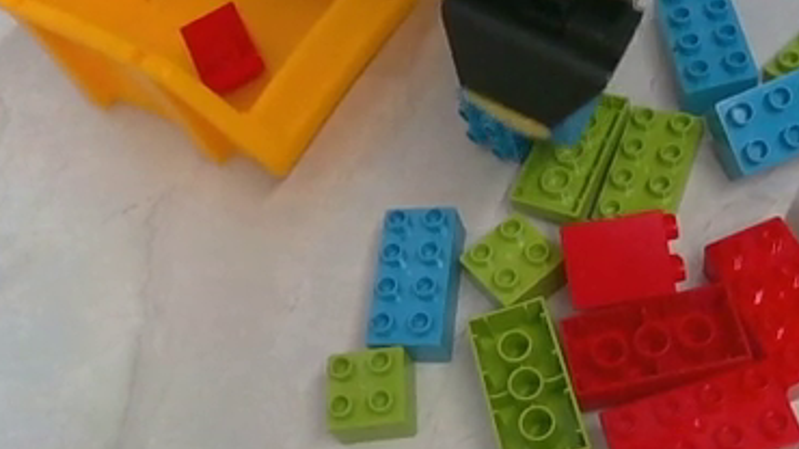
Operator: If a vertical line is drawn on the image halfway between the lime-green square brick near <370, 383> and the lime green lego near <538, 424>, is the lime-green square brick near <370, 383> to its left or right? Format: JSON
Robot: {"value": "left"}
Operator: Were the wrist camera rolled upside down about its lens axis, would the lime green lego near <538, 424> show up to the right or left of the lime-green square brick near <370, 383>? Format: JSON
Robot: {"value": "left"}
